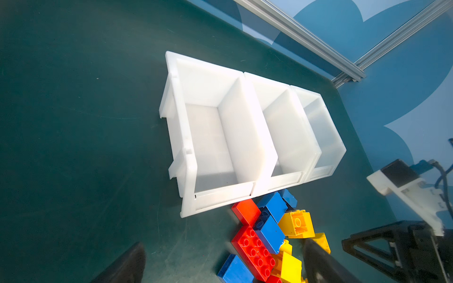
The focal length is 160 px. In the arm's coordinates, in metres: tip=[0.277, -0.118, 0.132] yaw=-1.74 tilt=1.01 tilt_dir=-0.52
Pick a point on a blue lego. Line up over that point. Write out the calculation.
Blue lego: at (235, 272)
Where the gripper would land: (173, 240)
Offset right in the picture: about 0.079 m
Offset up in the picture: about -0.035 m
Picture right, in the arm's axes = (cos(yaw), sin(yaw)) = (cos(-1.74), sin(-1.74)) = (-0.168, -0.986)
Picture up, in the arm's axes = (-sin(yaw), cos(yaw)) = (0.986, -0.168)
Move = offset right * picture right + offset up * picture up = 0.079 * (-0.168, -0.986) + (-0.035) * (0.986, -0.168) = (-0.048, -0.072) m
New position = tip + move = (0.277, -0.118) + (-0.048, -0.072) = (0.229, -0.190) m
Length of the move = sqrt((-0.048)^2 + (-0.072)^2) = 0.087 m
Lined up to begin with (within 0.02 m)? 0.087 >= 0.02, so no
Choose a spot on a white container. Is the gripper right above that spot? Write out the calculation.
White container: at (220, 140)
Where the gripper would land: (173, 240)
Offset right in the picture: about 0.063 m
Offset up in the picture: about 0.144 m
Picture right, in the arm's axes = (cos(yaw), sin(yaw)) = (cos(-1.74), sin(-1.74)) = (-0.168, -0.986)
Picture up, in the arm's axes = (-sin(yaw), cos(yaw)) = (0.986, -0.168)
Move = offset right * picture right + offset up * picture up = 0.063 * (-0.168, -0.986) + 0.144 * (0.986, -0.168) = (0.131, -0.086) m
New position = tip + move = (0.277, -0.118) + (0.131, -0.086) = (0.408, -0.204) m
Length of the move = sqrt(0.131^2 + (-0.086)^2) = 0.157 m
Lined up (within 0.02 m)? 0.157 >= 0.02, so no
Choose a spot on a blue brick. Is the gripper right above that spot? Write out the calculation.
Blue brick: at (266, 228)
Where the gripper would land: (173, 240)
Offset right in the picture: about 0.125 m
Offset up in the picture: about 0.013 m
Picture right, in the arm's axes = (cos(yaw), sin(yaw)) = (cos(-1.74), sin(-1.74)) = (-0.168, -0.986)
Picture up, in the arm's axes = (-sin(yaw), cos(yaw)) = (0.986, -0.168)
Move = offset right * picture right + offset up * picture up = 0.125 * (-0.168, -0.986) + 0.013 * (0.986, -0.168) = (-0.008, -0.125) m
New position = tip + move = (0.277, -0.118) + (-0.008, -0.125) = (0.269, -0.243) m
Length of the move = sqrt((-0.008)^2 + (-0.125)^2) = 0.125 m
Lined up (within 0.02 m)? 0.125 >= 0.02, so no
